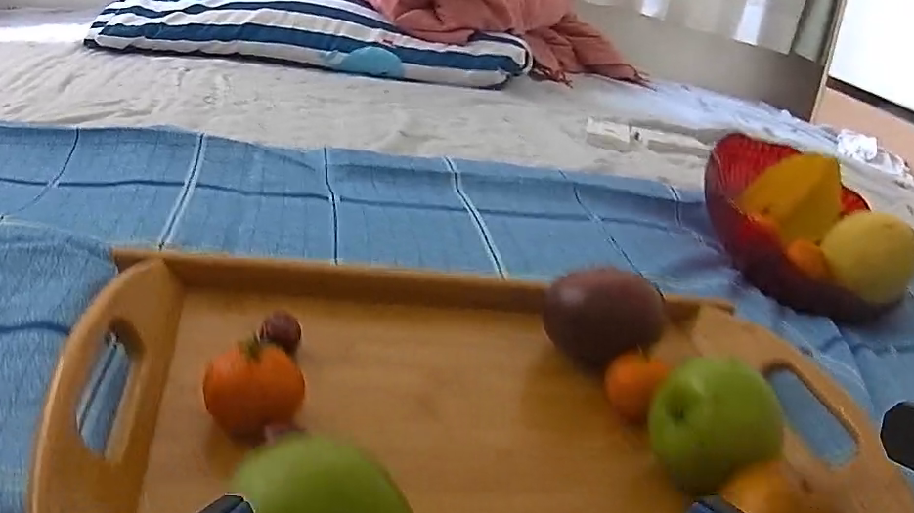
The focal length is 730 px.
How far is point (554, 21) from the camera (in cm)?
136.8
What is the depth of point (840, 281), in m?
0.536
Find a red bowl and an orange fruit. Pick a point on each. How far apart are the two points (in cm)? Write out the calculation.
Red bowl: pixel (736, 158), depth ≈ 61.9 cm
Orange fruit: pixel (633, 374), depth ≈ 34.0 cm
Difference in the image plane ≈ 23.7 cm
Depth difference = 61.9 - 34.0 = 27.9 cm
Total distance = sqrt(difference in the image plane^2 + depth difference^2) = sqrt(23.7^2 + 27.9^2) = 36.6 cm
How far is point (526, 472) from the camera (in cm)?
30.0
